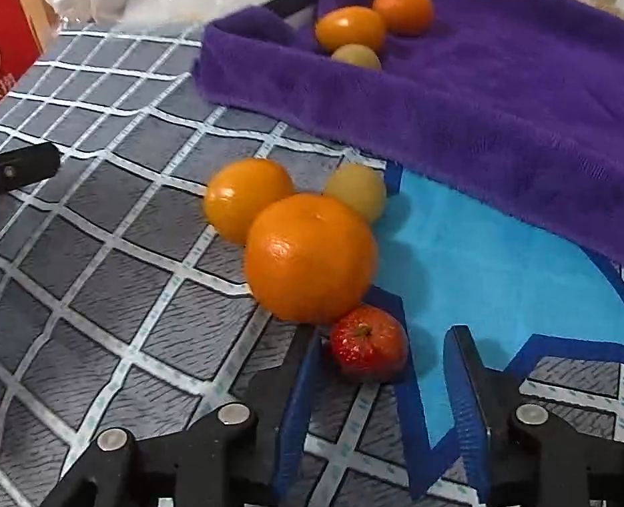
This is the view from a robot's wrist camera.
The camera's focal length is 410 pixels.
Camera distance of the surface at <231, 307> (inches)? Reply in plain English.
Answer:
5.5 inches.
What's the camera's distance to the surface at <97, 441> (inches)? Reply in plain English.
Answer:
It's roughly 2.8 inches from the lens.
I need to know: is the surface at <571, 258> over 9.5 inches from the camera?
Answer:
No
Check which of the surface at <39, 193> and the surface at <534, 261> is farther from the camera. Reply in plain English.
Answer:
The more distant is the surface at <39, 193>.
Roughly how far is the surface at <39, 193> from the surface at <231, 307> in the actual scene (inches)? Reply in plain English.
Answer:
It's about 5.7 inches.
What's the distance from my viewpoint to the surface at <330, 9> (inches)? Reply in plain English.
Answer:
About 9.6 inches from the camera.
